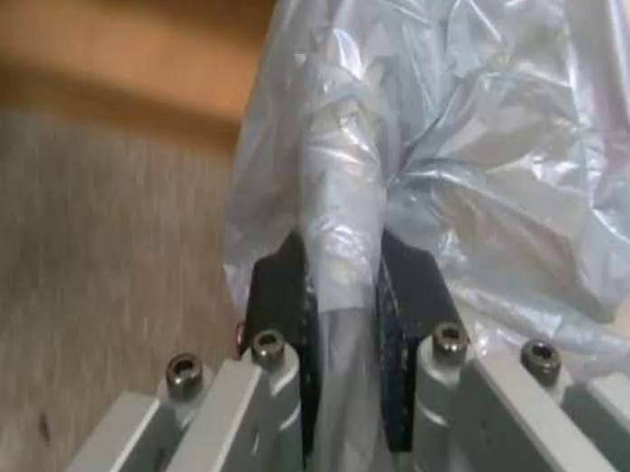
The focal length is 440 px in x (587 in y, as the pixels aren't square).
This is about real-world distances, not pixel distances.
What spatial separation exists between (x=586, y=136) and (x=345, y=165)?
0.100 m

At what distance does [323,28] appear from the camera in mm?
142

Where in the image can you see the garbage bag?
(449, 102)

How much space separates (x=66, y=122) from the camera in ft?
1.410

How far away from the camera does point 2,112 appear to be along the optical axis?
1.344 ft

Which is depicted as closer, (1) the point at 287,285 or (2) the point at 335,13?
(1) the point at 287,285

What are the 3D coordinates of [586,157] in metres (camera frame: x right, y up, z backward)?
(0.100, 0.022, -0.163)

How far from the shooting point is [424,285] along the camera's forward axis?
0.109 meters

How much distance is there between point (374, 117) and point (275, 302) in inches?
2.23

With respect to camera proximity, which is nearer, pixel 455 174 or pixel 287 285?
pixel 287 285

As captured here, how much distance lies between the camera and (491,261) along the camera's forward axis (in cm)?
16.1

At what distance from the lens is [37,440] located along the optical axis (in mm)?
314

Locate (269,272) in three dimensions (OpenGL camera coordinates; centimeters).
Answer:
(-1.2, -0.7, -11.7)

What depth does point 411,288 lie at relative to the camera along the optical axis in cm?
10.9

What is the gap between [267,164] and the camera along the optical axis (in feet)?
0.511

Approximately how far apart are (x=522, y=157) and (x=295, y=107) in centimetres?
8.5

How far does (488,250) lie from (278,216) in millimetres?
76
